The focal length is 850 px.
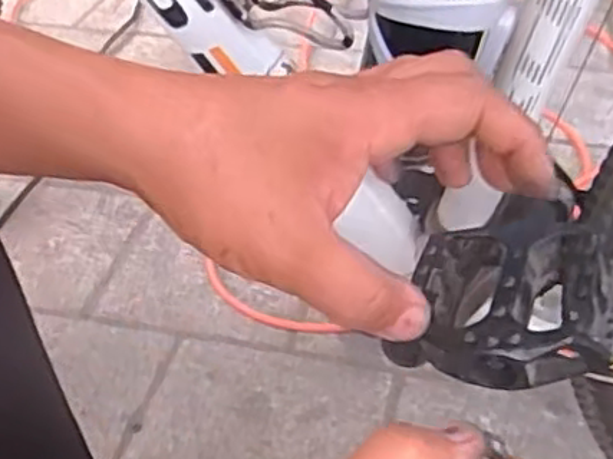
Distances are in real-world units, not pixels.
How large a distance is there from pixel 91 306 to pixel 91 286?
33mm

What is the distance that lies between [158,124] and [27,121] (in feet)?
0.162

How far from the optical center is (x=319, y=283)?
307mm

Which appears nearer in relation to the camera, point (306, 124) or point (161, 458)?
point (306, 124)

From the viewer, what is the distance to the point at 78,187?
1.188 meters

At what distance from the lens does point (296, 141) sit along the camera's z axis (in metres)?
0.299

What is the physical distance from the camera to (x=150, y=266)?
3.456 ft

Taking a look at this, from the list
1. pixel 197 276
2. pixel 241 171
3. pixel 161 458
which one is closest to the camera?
pixel 241 171

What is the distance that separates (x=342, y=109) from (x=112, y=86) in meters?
0.083

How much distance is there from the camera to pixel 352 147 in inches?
11.96

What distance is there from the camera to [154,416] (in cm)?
86.5

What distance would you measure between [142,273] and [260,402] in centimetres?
25.4

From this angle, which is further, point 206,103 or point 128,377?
point 128,377

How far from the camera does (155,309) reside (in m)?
0.997

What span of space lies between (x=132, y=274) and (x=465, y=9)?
684 mm

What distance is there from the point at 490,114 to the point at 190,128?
0.110m

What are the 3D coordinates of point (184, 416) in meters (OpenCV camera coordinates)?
(-0.124, 0.191, 0.863)

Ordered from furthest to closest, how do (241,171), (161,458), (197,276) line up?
(197,276)
(161,458)
(241,171)

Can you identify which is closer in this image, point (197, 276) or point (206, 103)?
point (206, 103)

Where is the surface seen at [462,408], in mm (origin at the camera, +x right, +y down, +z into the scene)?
(158, 181, 854)

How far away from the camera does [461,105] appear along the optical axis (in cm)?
30.9

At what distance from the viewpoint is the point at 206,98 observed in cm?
30.5

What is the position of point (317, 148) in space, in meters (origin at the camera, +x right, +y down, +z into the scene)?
(0.004, -0.029, 0.301)
